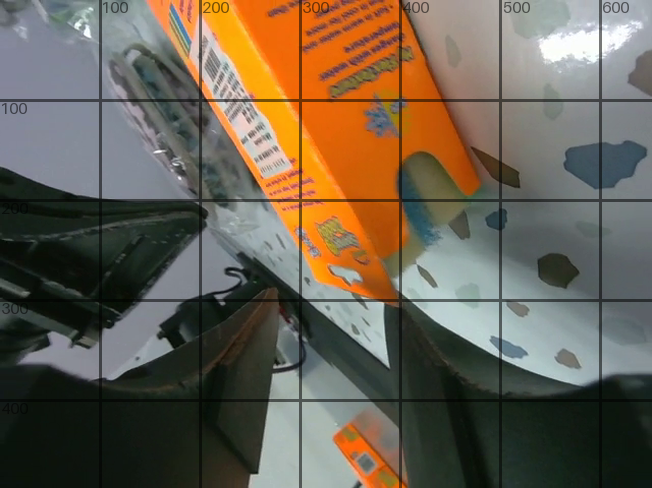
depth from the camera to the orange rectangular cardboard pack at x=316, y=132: 10.4 cm.
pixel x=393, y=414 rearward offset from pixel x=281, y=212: 24.9 cm.
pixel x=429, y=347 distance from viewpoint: 8.9 cm.
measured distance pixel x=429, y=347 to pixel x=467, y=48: 7.9 cm.
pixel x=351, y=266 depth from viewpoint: 13.5 cm.
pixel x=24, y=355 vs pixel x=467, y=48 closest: Pixel x=467, y=48.
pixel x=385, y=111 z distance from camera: 11.1 cm.
